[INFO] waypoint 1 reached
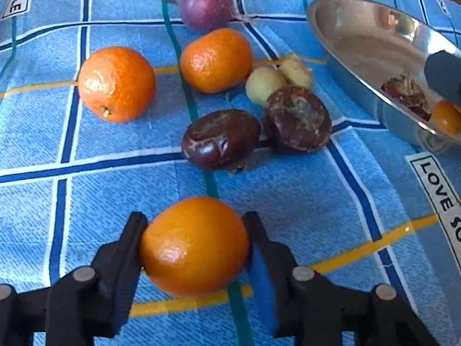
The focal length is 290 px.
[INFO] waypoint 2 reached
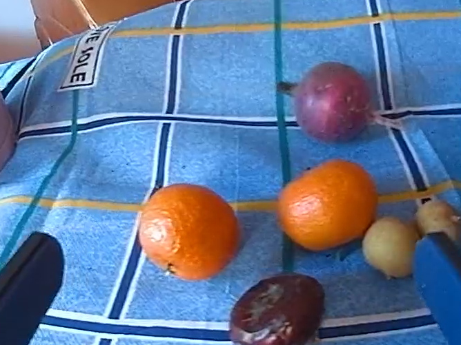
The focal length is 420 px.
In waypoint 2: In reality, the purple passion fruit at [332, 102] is 50 millimetres wide.
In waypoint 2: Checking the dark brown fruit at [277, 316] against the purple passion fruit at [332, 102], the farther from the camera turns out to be the purple passion fruit.
